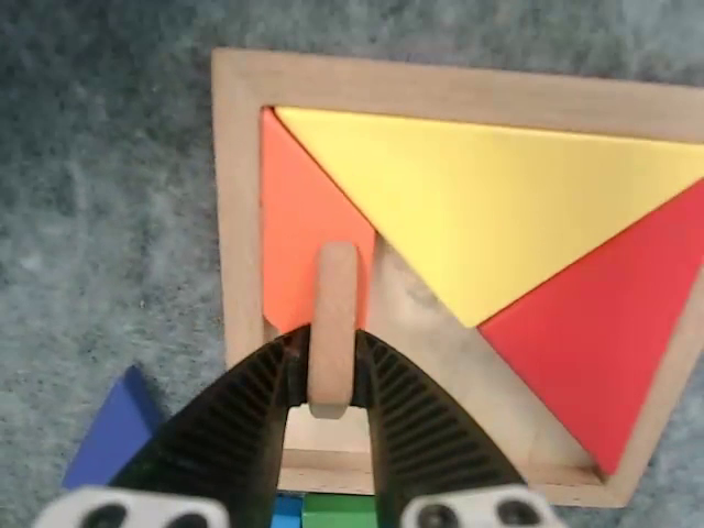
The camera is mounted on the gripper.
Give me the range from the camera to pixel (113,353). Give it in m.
0.142m
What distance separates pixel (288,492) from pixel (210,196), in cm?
10.6cm
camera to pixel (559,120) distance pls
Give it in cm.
11.1cm
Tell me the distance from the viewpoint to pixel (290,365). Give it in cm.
10.8cm
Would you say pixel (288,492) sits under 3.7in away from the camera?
nope
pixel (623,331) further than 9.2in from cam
nope
